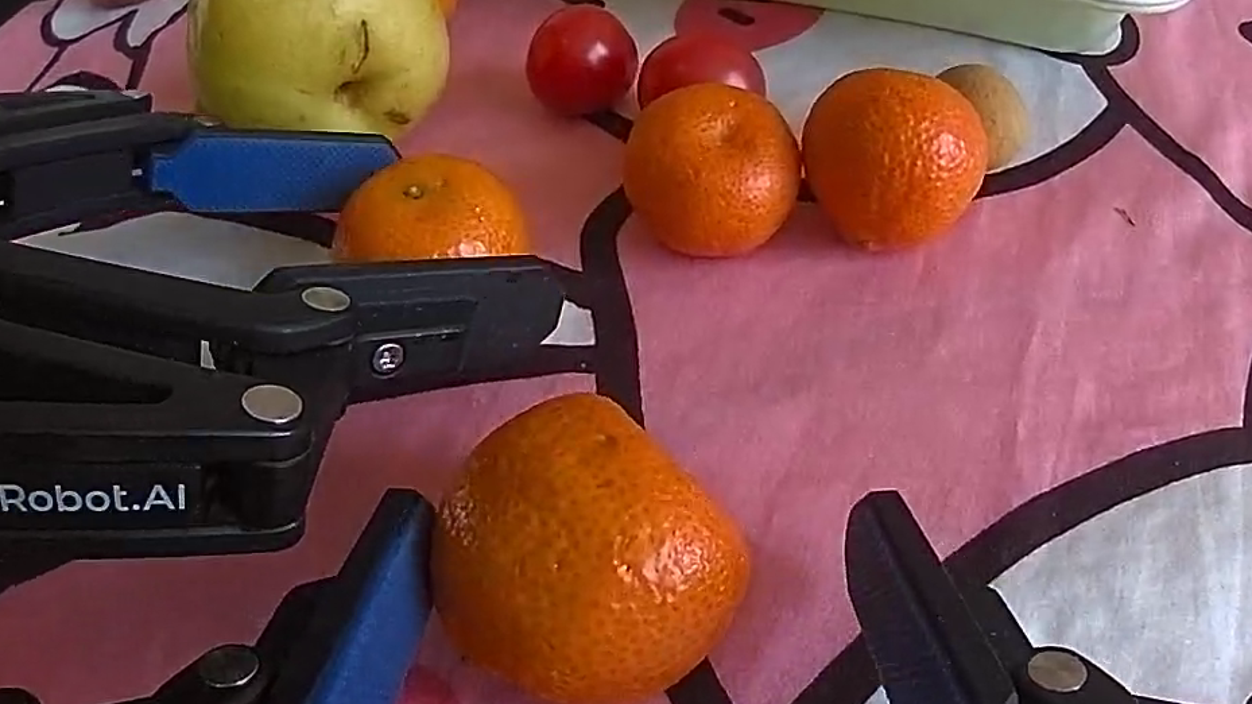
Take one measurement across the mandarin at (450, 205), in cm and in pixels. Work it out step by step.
Real size ≈ 3.6 cm
Endpoints: (341, 209), (519, 203)
Size in the image = sqrt((519 - 341)^2 + (209 - 203)^2) = 178 px
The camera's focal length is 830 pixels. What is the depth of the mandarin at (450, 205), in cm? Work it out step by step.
Depth = focal length * real size / size in the image = 830 * 3.6 / 178 = 16.8 cm
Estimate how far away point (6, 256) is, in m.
0.09
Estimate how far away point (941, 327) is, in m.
0.16
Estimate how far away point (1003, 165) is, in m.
0.19
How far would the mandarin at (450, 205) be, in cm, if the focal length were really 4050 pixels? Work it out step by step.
Depth = focal length * real size / size in the image = 4050 * 3.6 / 178 = 81.9 cm
